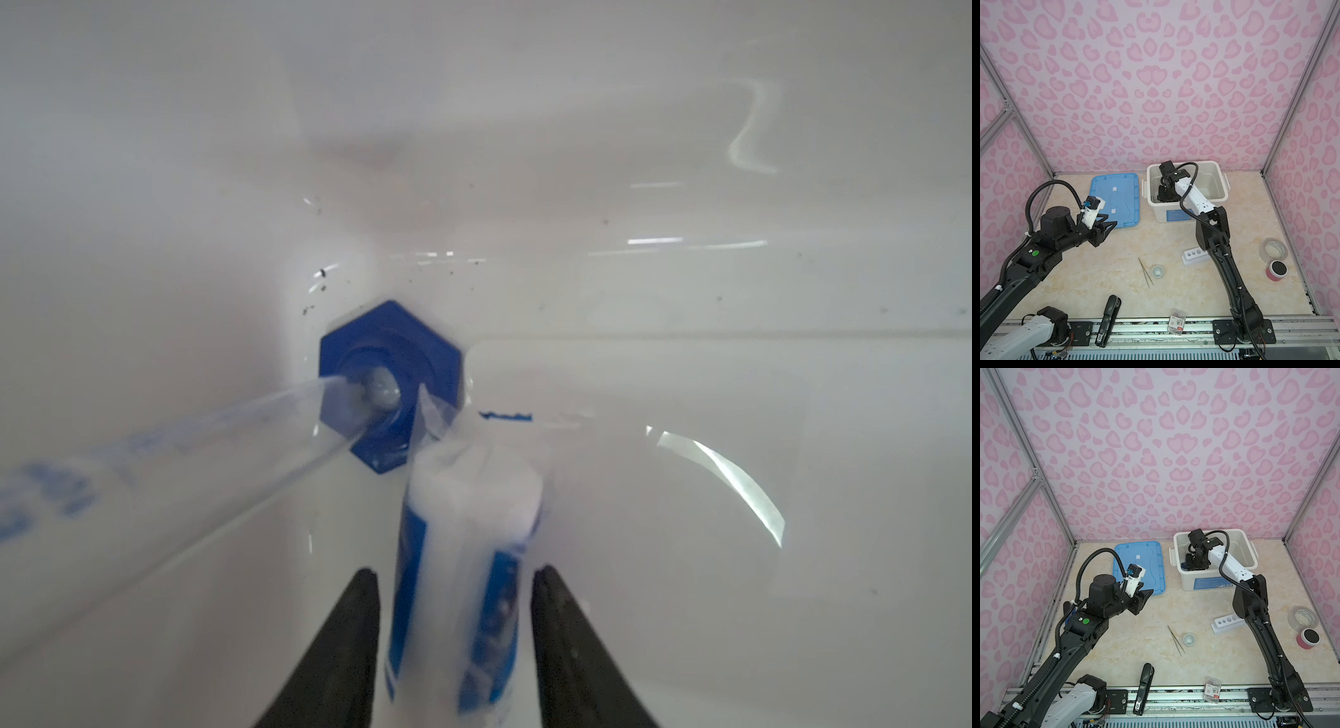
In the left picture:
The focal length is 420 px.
- I need to point straight at the white blue-labelled bottle near (464,495). How much left/right, how much up/down in inches? Leave out the unit. Use signs: + is left and up.
= -0.2, 1.0
